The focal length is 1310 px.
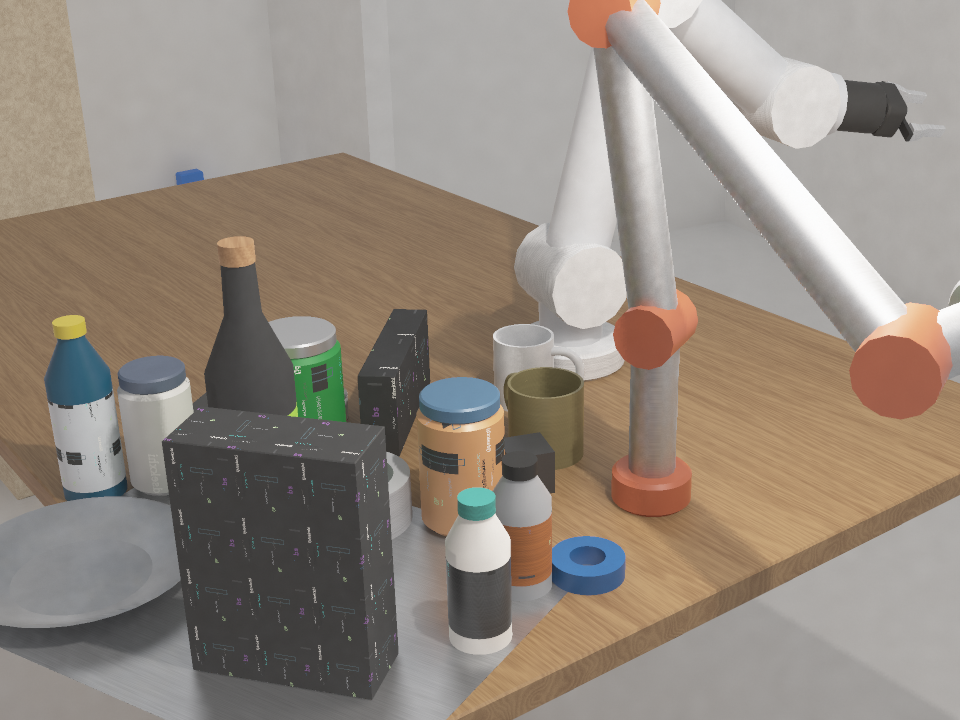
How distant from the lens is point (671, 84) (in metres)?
1.025

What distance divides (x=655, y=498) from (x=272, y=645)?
40.4 cm

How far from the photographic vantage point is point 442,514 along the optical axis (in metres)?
1.210

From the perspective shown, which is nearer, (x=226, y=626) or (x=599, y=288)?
(x=226, y=626)

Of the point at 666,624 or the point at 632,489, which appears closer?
the point at 666,624

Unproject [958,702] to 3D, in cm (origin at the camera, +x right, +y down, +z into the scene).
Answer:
(87.3, 62.5, 239.5)

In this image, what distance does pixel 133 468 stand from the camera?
1.303m

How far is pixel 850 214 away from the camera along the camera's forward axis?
4.400 metres

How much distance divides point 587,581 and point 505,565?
11.7 centimetres

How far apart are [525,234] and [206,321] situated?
0.548 metres

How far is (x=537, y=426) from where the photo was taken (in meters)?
1.320

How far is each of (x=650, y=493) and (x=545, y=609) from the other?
0.182 m

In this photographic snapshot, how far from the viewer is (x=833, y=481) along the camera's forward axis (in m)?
1.302

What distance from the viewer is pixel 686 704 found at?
2.411 metres

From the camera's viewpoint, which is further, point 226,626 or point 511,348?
point 511,348

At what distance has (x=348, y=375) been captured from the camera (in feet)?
5.150

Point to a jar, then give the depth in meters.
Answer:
[151,416], 1.270 meters

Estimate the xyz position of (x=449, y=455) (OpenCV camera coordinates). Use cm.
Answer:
(-2.7, 8.6, 118.2)
